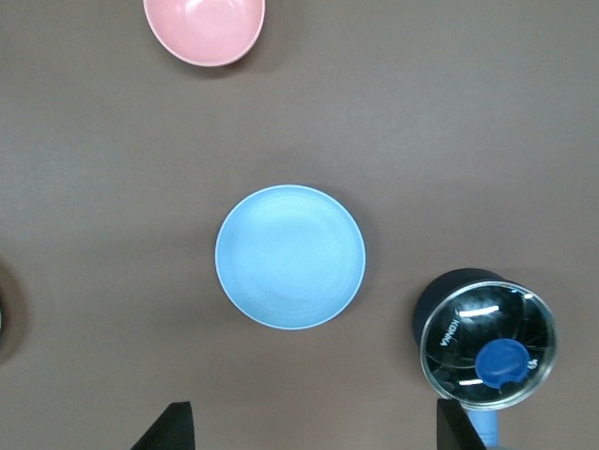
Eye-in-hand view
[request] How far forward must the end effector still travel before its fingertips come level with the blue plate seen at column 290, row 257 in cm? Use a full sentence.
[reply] Looking down the gripper's axis, the fingertips are behind the blue plate seen at column 290, row 257 by 40.6cm.
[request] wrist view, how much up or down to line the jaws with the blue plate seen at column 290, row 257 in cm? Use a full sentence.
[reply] To line the gripper up with the blue plate seen at column 290, row 257 in its own frame, it must move 1.3cm up.
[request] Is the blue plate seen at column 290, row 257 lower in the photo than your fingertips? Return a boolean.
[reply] False.
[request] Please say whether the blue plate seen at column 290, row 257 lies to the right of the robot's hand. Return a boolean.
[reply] false
